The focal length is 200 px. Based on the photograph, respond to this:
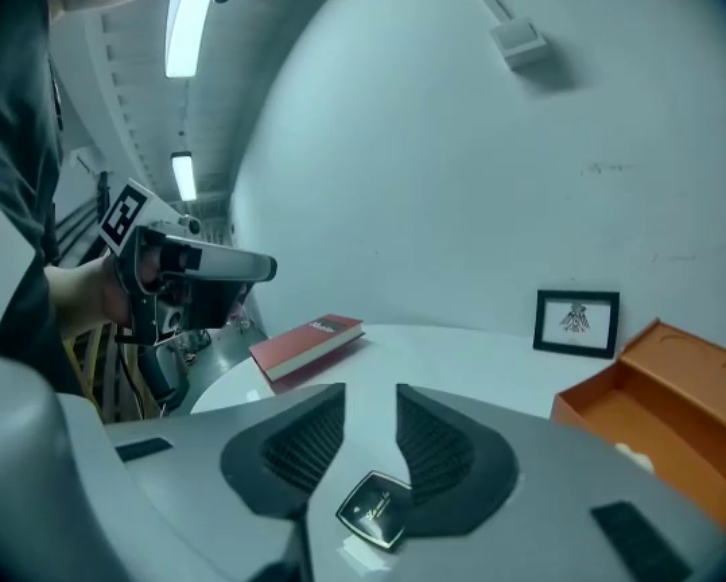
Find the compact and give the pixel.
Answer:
[372,512]

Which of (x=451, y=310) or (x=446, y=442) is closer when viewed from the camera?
(x=446, y=442)

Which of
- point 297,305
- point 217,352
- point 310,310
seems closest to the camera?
point 310,310

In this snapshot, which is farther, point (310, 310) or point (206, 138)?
point (206, 138)

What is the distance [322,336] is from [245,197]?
2098mm

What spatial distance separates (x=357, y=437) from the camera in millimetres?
254

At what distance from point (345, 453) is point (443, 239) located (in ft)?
1.508

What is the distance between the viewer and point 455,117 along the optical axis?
331 millimetres

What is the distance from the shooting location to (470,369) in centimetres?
32.8

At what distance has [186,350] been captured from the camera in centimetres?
268.5

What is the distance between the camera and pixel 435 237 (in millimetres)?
471

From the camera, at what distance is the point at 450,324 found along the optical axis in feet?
1.653

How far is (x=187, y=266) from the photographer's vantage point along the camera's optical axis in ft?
0.479

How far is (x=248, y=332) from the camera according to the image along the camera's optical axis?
379.3cm

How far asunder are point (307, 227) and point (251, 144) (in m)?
1.226

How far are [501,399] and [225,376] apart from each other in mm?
628

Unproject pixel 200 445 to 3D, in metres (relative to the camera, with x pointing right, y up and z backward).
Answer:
(-0.052, -0.050, -0.045)

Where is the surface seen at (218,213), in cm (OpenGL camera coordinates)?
(-288.8, 154.1, -342.9)
